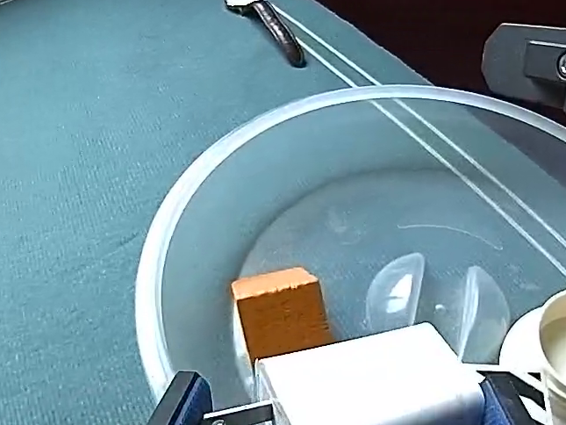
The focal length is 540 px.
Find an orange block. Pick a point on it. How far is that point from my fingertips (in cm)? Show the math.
Where the fingertips would meet: pixel (337, 380), depth ~ 13.1 cm
Orange block: pixel (282, 313), depth ~ 18.6 cm
Forward = object depth - fingertip depth = 18.6 - 13.1 = 5.5 cm
Right of the fingertips ~ -1.9 cm
Down from the fingertips ~ -0.9 cm
Straight-line distance = sqrt(forward**2 + right**2 + down**2) = sqrt(5.5**2 + (-1.9)**2 + (-0.9)**2) = 5.9 cm
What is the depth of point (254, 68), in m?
0.337
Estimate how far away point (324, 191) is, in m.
0.263
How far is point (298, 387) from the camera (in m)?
0.107
